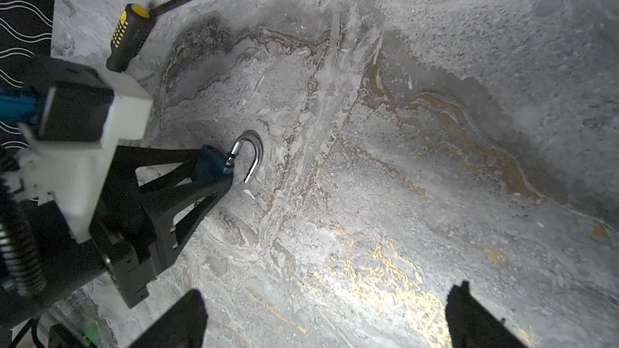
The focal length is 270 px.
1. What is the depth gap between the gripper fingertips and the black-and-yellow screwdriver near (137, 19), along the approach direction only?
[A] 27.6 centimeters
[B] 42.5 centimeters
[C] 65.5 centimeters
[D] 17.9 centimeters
[A] 27.6 centimeters
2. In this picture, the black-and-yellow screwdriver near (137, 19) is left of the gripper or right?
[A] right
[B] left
[B] left
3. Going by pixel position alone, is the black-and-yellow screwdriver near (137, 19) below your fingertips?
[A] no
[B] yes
[A] no
